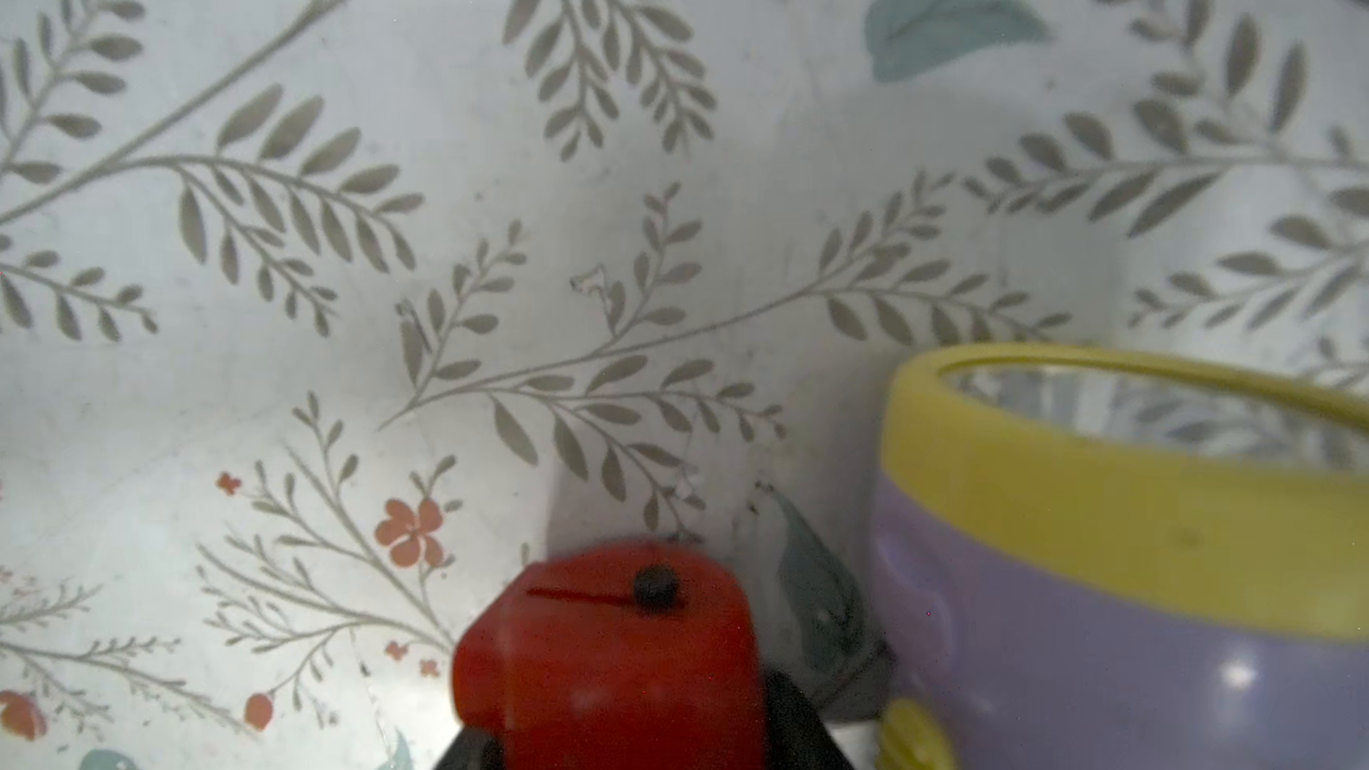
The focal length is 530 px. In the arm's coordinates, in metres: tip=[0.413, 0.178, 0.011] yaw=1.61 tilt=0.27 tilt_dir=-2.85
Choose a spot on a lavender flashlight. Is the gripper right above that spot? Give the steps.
Lavender flashlight: at (1104, 677)
Where the gripper would land: (653, 708)
Offset right in the picture ~ 0.040 m
Offset up in the picture ~ 0.039 m
Picture right, in the arm's axes = (cos(yaw), sin(yaw)) = (cos(1.61), sin(1.61)) = (-0.039, 0.999)
Picture up, in the arm's axes = (-sin(yaw), cos(yaw)) = (-0.999, -0.039)
Move = offset right * picture right + offset up * picture up = 0.040 * (-0.039, 0.999) + 0.039 * (-0.999, -0.039) = (-0.041, 0.038) m
Target = tip + move = (0.413, 0.178) + (-0.041, 0.038) = (0.372, 0.216) m
Distance to move = sqrt((-0.041)**2 + 0.038**2) = 0.056 m
Lined up (within 0.02 m)? 0.056 >= 0.02, so no
